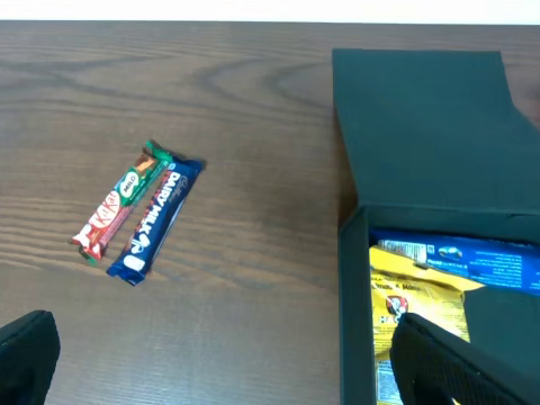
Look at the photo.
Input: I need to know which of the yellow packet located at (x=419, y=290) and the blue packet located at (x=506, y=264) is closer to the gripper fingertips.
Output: The yellow packet.
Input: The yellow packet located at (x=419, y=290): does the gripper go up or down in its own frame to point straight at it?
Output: Down.
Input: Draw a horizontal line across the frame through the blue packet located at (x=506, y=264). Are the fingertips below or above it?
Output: Below.
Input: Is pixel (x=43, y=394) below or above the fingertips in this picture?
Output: Below.
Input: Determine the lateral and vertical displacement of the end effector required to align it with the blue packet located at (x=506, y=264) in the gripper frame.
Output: Right 24.7 cm, down 11.4 cm.
